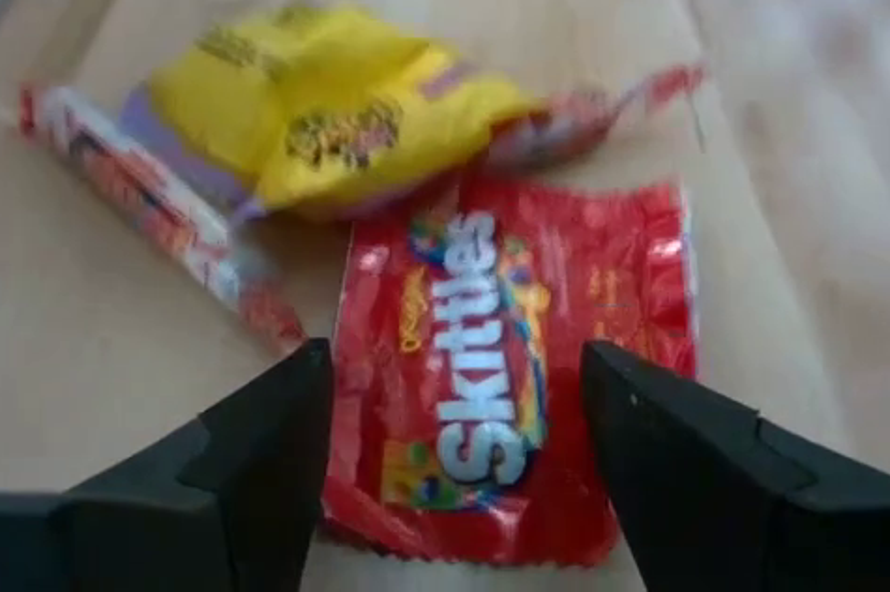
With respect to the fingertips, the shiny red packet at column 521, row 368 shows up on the right side of the frame.
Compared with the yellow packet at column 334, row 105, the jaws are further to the right in the image.
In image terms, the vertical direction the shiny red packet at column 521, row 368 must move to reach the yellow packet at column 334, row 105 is up.
